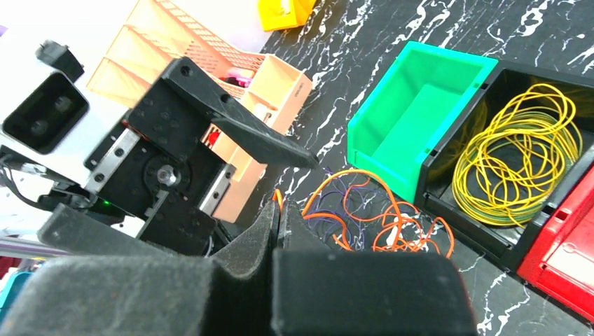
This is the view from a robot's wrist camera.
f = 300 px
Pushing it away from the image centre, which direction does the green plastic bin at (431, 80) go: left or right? right
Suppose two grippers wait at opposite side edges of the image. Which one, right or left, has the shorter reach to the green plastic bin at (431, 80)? right
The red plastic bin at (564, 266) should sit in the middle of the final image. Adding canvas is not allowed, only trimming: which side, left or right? left
